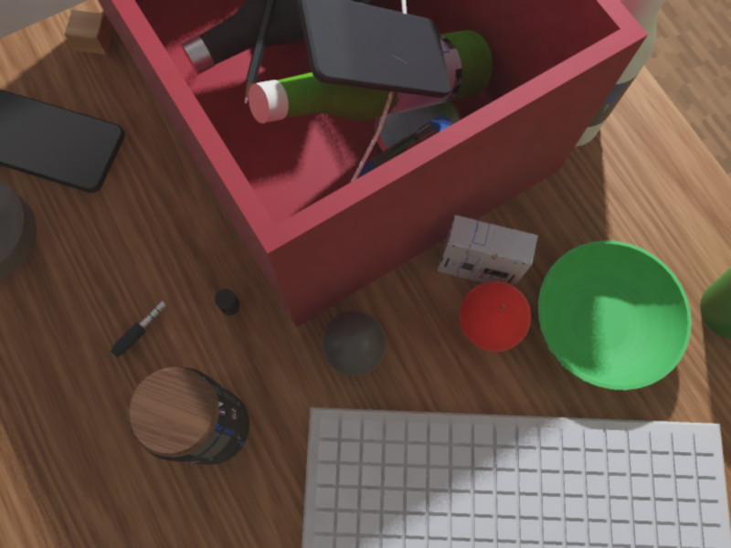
How far off is the bowl near [614, 315] from whoever took this picture in centimeters?
Answer: 64.8 cm
How far off is pixel [702, 288] from whoever took this picture in centimeters?
Answer: 66.1 cm
How far off is the keyboard near [511, 482] from whoever took this picture in centimeters?
Answer: 59.3 cm
How far off is the phone near [373, 47] from whoever took this picture in centimeters?
Answer: 53.6 cm
How far off is the jar near [187, 417] from whoever took this picture in centimeters?
Answer: 47.7 cm
How far off is pixel [576, 516] from whoever took this picture in centimeters?
Answer: 58.6 cm
I need the actual distance from the phone near [373, 47] to the jar near [187, 417], not the on-screen one. Use centimeters.
Answer: 30.4 cm
